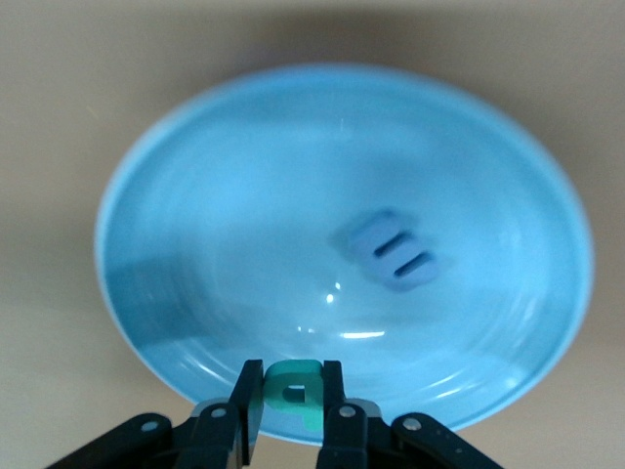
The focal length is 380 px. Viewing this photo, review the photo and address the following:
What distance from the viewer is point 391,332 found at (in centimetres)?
19.0

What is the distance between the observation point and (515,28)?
4.76 inches

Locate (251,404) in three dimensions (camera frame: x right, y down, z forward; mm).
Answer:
(-23, 58, 133)

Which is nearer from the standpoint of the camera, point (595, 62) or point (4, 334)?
point (595, 62)

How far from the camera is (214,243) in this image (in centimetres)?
16.8

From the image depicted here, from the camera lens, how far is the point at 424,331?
0.187 m

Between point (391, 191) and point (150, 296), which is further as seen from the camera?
point (150, 296)

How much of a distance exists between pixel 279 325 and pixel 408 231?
82mm

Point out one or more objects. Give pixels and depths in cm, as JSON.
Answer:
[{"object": "blue plate", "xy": [245, 195], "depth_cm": 15.4}]

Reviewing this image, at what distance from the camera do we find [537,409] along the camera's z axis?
224 mm

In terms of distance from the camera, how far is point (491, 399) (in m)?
0.182

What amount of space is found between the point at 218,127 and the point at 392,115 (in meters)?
0.059

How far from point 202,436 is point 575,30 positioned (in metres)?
0.167

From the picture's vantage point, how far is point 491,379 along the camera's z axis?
18.1cm

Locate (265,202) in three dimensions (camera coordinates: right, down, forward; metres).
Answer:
(-0.021, -0.015, 0.156)

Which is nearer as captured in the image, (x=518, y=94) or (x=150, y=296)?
(x=518, y=94)

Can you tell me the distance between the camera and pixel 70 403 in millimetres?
254

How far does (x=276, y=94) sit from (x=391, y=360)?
0.145 m
